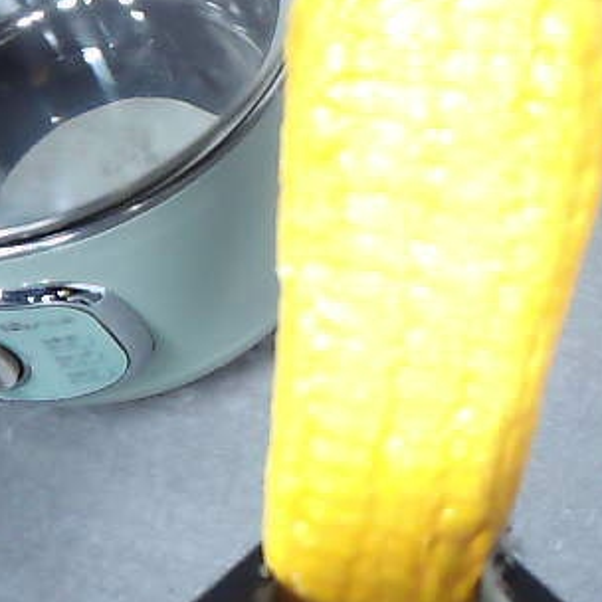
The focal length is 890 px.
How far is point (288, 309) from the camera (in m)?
0.109
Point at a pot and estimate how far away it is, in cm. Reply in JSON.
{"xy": [185, 270], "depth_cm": 31.7}
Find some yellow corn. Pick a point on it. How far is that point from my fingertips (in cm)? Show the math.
Where the fingertips would meet: pixel (387, 567), depth ≈ 13.4 cm
Yellow corn: pixel (432, 280), depth ≈ 10.2 cm
Ahead = object depth - fingertip depth = 10.2 - 13.4 = -3.2 cm
Right of the fingertips ≈ 0.5 cm
Down from the fingertips ≈ -3.9 cm
Total distance = sqrt(ahead^2 + right^2 + down^2) = sqrt((-3.2)^2 + 0.5^2 + (-3.9)^2) = 5.1 cm
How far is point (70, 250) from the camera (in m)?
0.286
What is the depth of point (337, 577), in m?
0.118
